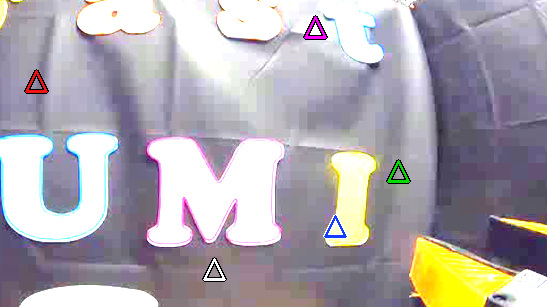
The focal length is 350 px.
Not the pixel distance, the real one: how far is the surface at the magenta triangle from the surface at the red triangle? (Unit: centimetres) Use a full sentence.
The surface at the magenta triangle and the surface at the red triangle sit about 61.7 centimeters from each other.

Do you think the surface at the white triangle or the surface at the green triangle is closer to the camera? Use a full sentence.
Of the surface at the green triangle and the surface at the white triangle, the one nearer the lens is the surface at the white triangle.

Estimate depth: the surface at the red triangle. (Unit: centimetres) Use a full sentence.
Relative to the camera, the surface at the red triangle sits at a depth of 51.7 centimeters.

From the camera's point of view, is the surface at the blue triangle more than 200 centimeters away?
no

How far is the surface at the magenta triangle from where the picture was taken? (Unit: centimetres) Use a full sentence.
The scene depth at the surface at the magenta triangle is 75.0 centimeters.

